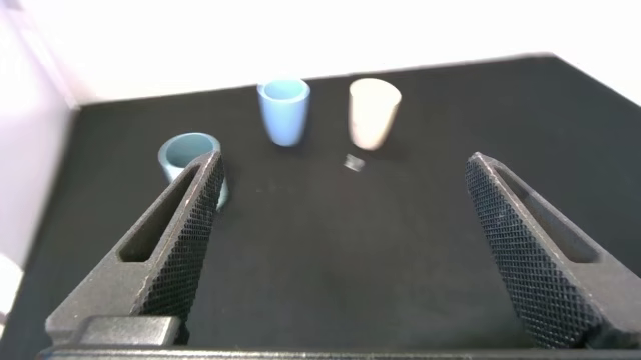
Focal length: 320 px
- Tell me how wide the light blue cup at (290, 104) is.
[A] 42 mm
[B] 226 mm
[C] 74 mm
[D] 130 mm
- C
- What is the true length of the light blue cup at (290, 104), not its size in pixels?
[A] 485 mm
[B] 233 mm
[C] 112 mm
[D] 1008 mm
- C
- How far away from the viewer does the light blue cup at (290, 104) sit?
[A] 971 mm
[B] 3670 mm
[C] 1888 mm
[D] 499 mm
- D
